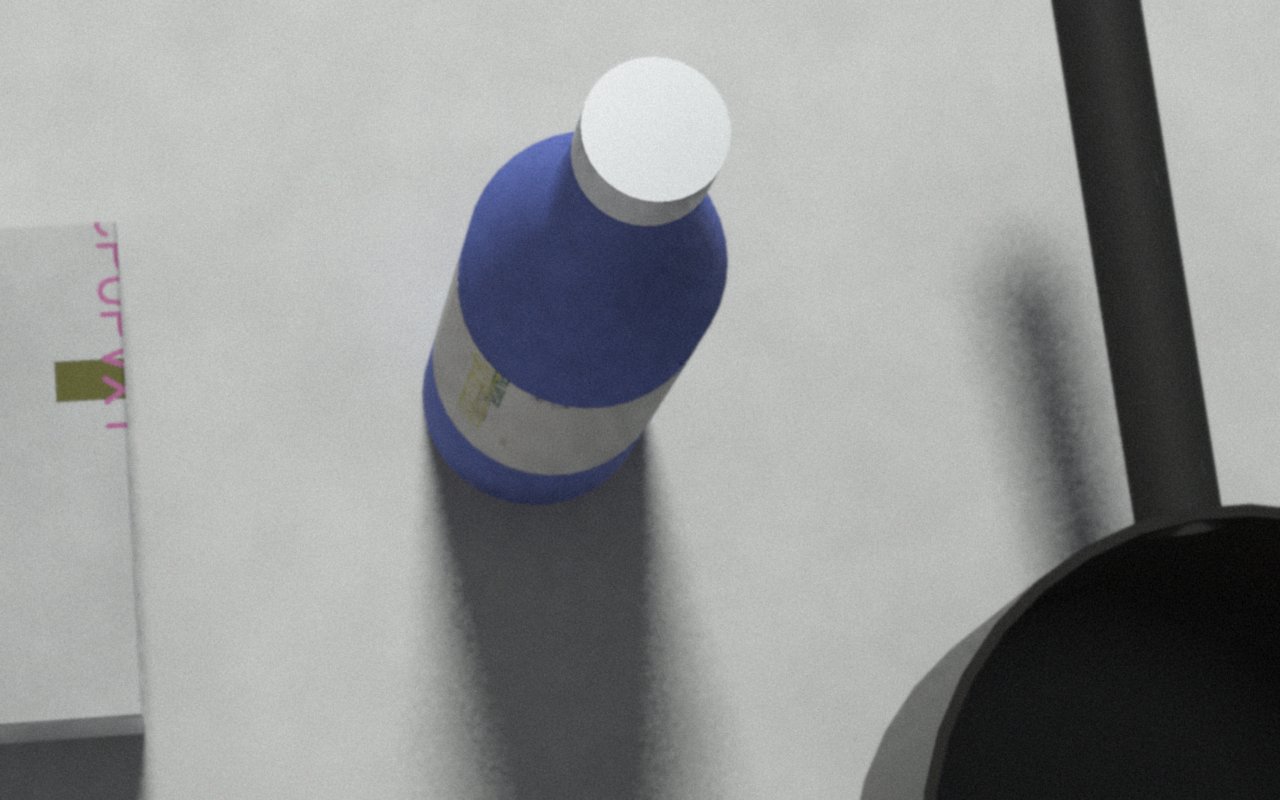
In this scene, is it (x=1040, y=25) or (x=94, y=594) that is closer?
(x=94, y=594)

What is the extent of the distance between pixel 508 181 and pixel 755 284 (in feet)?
0.571

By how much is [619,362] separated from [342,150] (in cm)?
18.3

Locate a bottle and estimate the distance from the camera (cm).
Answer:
(582,289), 67.5 cm

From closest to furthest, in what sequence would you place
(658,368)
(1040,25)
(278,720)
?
(658,368) < (278,720) < (1040,25)

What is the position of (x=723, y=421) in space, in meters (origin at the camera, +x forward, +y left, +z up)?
(0.850, -0.023, -0.006)

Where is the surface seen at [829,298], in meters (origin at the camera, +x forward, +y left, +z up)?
(0.862, -0.052, 0.028)

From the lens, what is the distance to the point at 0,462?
787 mm

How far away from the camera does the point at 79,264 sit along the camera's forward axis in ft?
2.629

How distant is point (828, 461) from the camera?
33.54 inches

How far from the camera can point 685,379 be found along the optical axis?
2.794 feet

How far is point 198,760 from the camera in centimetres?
81.0

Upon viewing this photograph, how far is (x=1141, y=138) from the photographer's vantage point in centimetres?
76.5

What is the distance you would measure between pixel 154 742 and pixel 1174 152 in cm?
32.7

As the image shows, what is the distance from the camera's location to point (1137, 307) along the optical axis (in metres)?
0.764

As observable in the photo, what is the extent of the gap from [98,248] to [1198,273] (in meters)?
0.304

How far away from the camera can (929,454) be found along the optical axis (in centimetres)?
85.6

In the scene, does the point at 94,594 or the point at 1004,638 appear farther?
the point at 1004,638
